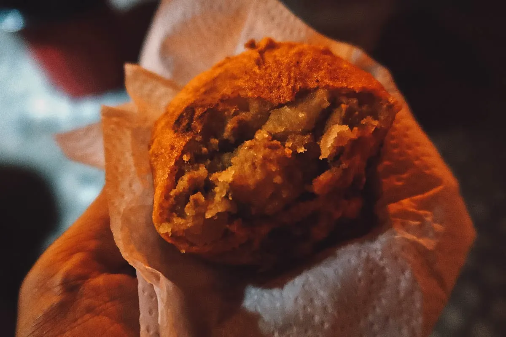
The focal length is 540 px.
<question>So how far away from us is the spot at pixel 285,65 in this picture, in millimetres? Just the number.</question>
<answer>133</answer>
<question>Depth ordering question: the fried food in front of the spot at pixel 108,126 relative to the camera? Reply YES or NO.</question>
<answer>YES</answer>
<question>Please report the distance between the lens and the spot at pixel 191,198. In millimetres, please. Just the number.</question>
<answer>124</answer>
